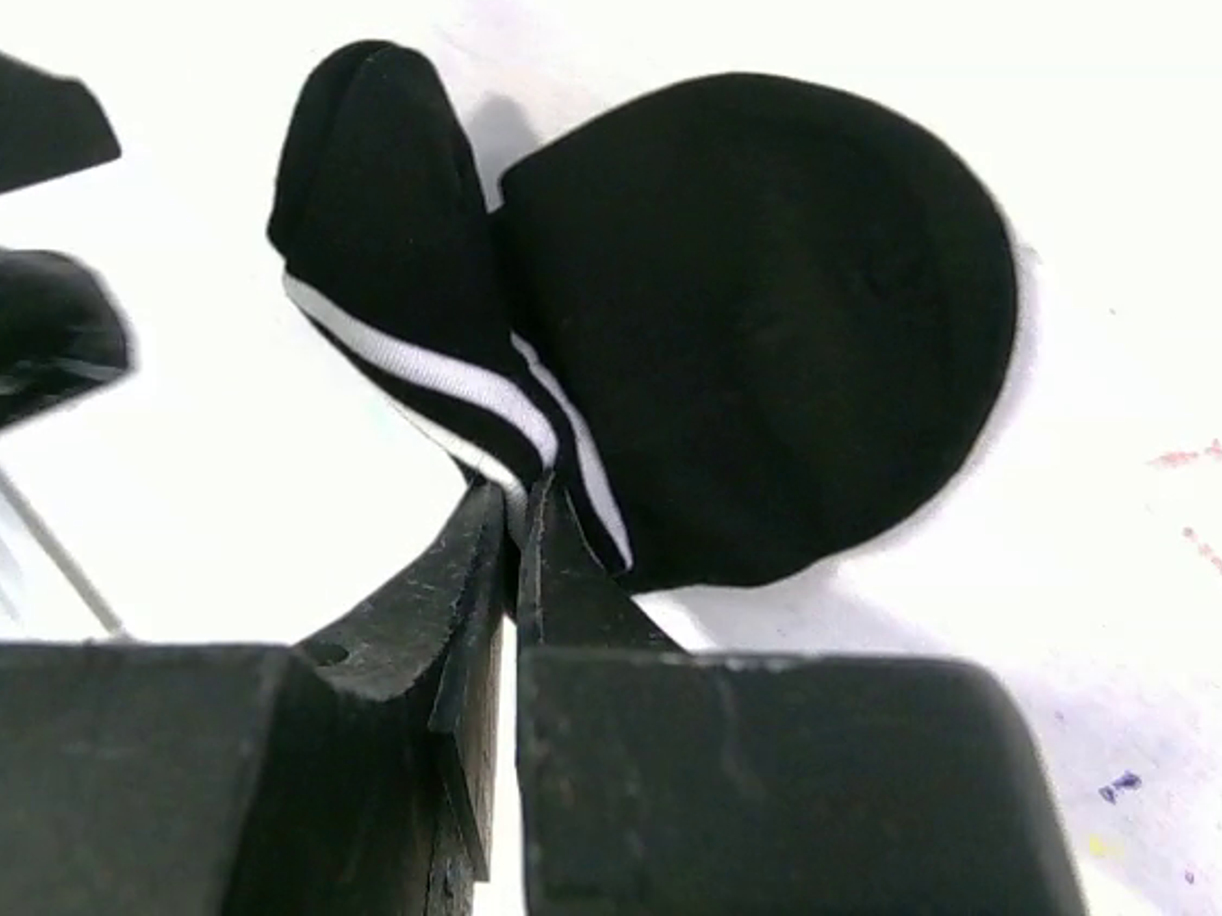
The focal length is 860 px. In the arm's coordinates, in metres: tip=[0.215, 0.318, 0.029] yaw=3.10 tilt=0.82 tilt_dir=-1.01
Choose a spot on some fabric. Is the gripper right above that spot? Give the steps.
Fabric: pixel (730, 309)
Where the gripper would land: (573, 468)
Gap right in the image ≈ 0.033 m
Gap up in the image ≈ 0.033 m
Image right, in the arm's axes = (cos(yaw), sin(yaw)) = (cos(3.10), sin(3.10)) = (-0.999, 0.042)
Image up, in the arm's axes = (-sin(yaw), cos(yaw)) = (-0.042, -0.999)
Move = gap right × image right + gap up × image up = 0.033 × (-0.999, 0.042) + 0.033 × (-0.042, -0.999) = (-0.034, -0.032) m
Target = tip + move = (0.215, 0.318) + (-0.034, -0.032) = (0.181, 0.286) m
Length of the move = √((-0.034)² + (-0.032)²) = 0.047 m
Lined up (within 0.02 m)? 0.047 ≥ 0.02, so no
